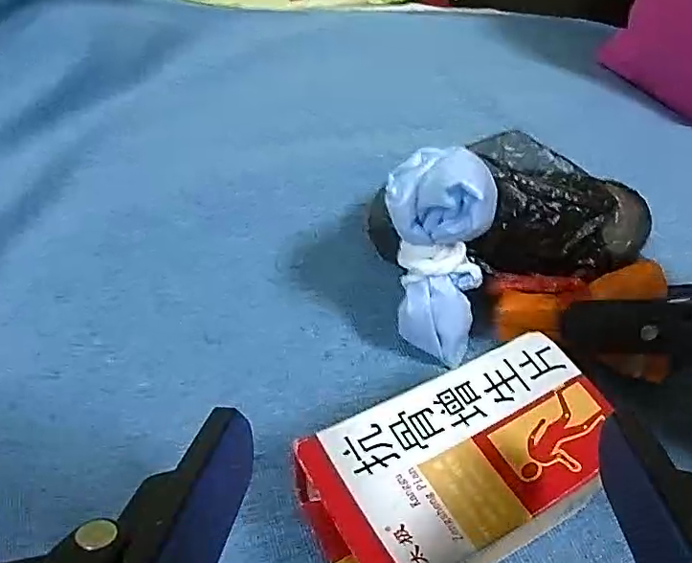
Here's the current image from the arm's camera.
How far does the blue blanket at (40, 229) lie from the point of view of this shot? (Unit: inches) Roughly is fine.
10 inches

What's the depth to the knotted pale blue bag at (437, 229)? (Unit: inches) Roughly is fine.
7 inches

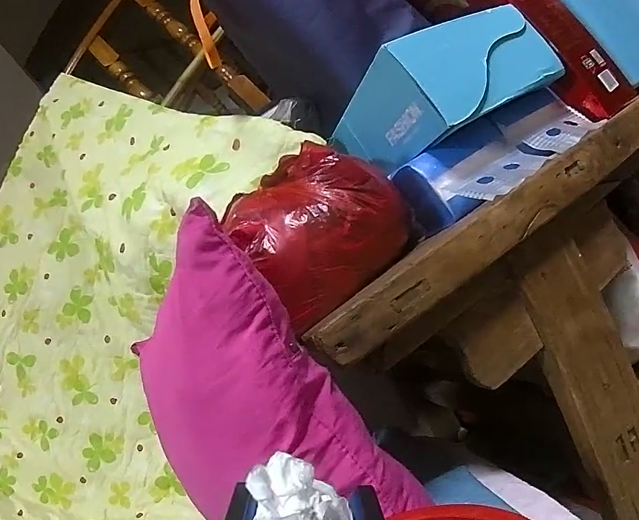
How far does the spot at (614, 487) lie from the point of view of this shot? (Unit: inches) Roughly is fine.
15 inches

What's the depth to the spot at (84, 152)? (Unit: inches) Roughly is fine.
41 inches

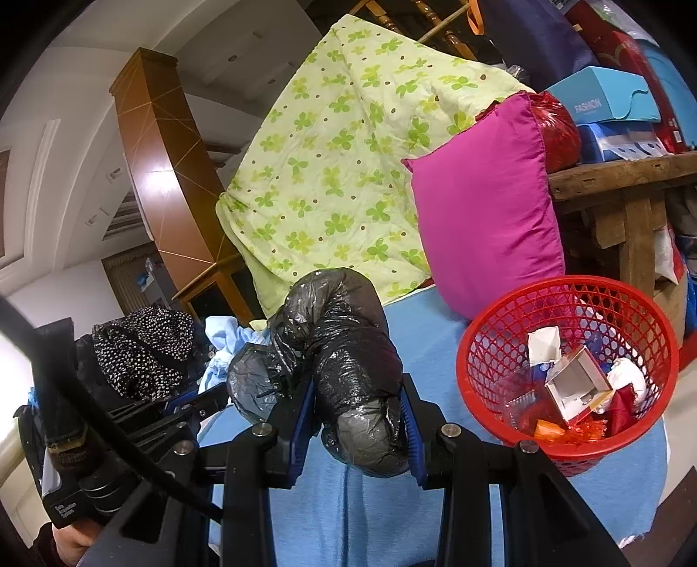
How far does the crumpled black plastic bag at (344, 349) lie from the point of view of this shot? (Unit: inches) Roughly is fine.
4 inches

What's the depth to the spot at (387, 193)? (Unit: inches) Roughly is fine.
41 inches

